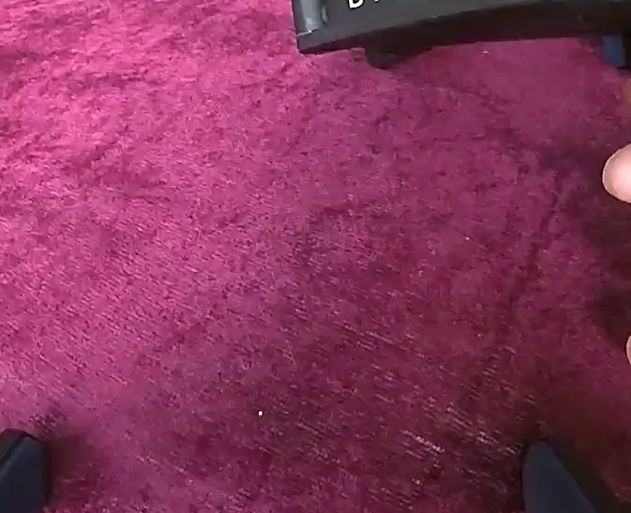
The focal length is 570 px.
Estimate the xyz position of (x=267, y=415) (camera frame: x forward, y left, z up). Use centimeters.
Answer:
(11.6, 1.0, -3.3)

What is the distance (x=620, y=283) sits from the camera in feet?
0.47

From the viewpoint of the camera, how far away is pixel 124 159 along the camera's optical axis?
0.519 feet

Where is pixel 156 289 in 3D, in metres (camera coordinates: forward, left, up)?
(0.133, 0.038, -0.008)

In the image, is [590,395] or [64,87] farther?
[64,87]

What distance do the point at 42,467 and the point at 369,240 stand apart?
94 millimetres

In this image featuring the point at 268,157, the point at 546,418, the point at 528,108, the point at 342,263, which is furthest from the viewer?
the point at 528,108

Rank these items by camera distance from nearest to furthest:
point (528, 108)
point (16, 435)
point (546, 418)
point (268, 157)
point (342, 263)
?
1. point (16, 435)
2. point (546, 418)
3. point (342, 263)
4. point (268, 157)
5. point (528, 108)

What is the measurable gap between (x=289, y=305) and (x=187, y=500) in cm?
5.0

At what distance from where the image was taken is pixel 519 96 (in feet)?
0.61

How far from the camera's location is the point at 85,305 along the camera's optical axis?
5.07 inches

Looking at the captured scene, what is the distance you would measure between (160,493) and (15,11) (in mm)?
211

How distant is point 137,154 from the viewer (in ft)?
0.52

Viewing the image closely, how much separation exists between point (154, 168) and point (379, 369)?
8.3 centimetres

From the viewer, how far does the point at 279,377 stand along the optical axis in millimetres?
122

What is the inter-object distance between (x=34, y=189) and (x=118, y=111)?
38mm

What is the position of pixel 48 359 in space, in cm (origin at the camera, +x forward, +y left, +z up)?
(12.0, 6.1, -2.3)

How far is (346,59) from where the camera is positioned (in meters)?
0.19

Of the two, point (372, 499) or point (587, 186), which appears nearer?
point (372, 499)

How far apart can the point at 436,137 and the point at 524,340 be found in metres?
0.07

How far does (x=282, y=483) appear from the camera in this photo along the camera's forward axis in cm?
10.8

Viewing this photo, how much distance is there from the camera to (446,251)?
14.5 centimetres

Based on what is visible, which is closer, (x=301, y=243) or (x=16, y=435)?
(x=16, y=435)
